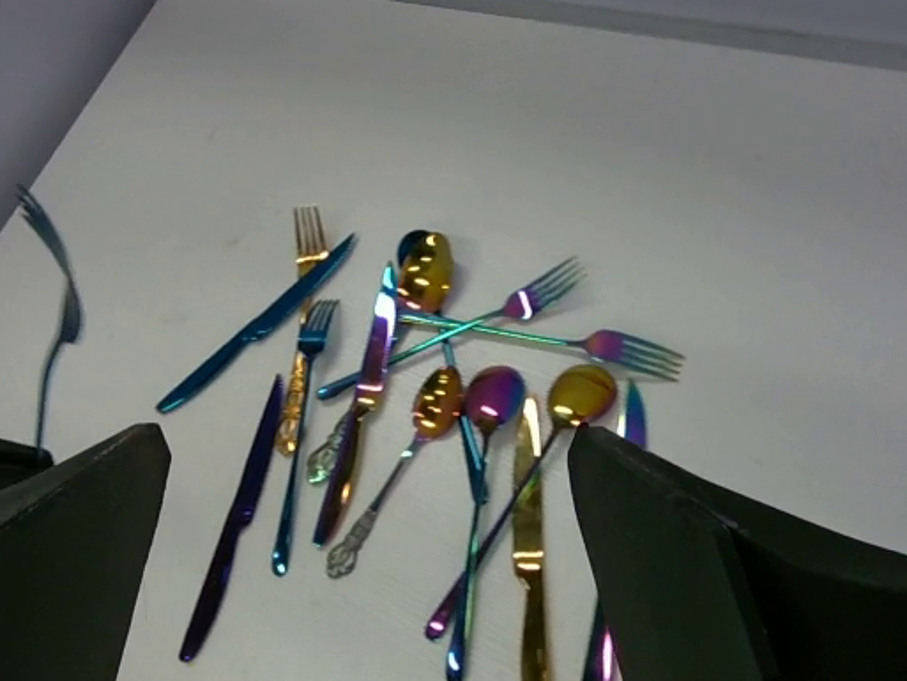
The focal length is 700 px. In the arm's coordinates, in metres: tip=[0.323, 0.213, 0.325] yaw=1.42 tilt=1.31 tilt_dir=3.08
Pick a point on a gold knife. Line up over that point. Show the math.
Gold knife: pixel (529, 612)
Going straight down, the gripper lands at: (541, 587)
Gap right in the picture ≈ -0.008 m
Gap up in the picture ≈ -0.013 m
Picture right, in the arm's axes = (cos(yaw), sin(yaw)) = (cos(1.42), sin(1.42)) = (0.150, 0.989)
Picture up, in the arm's axes = (-sin(yaw), cos(yaw)) = (-0.989, 0.150)
Move = gap right × picture right + gap up × picture up = -0.008 × (0.150, 0.989) + (-0.013) × (-0.989, 0.150) = (0.012, -0.010) m
Goal = tip + move = (0.323, 0.213) + (0.012, -0.010) = (0.335, 0.203) m
Distance to move = √(0.012² + (-0.010)²) = 0.016 m
Lined up before moving (within 0.02 m)? 0.016 < 0.02, so yes
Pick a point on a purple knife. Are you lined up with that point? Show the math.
Purple knife: pixel (234, 520)
Going straight down, the gripper lands at: (541, 587)
Gap right in the picture ≈ -0.214 m
Gap up in the picture ≈ 0.055 m
Picture right, in the arm's axes = (cos(yaw), sin(yaw)) = (cos(1.42), sin(1.42)) = (0.150, 0.989)
Picture up, in the arm's axes = (-sin(yaw), cos(yaw)) = (-0.989, 0.150)
Move = gap right × picture right + gap up × picture up = -0.214 × (0.150, 0.989) + 0.055 × (-0.989, 0.150) = (-0.086, -0.203) m
Goal = tip + move = (0.323, 0.213) + (-0.086, -0.203) = (0.237, 0.010) m
Distance to move = √((-0.086)² + (-0.203)²) = 0.220 m
Lined up (within 0.02 m)? 0.220 ≥ 0.02, so no
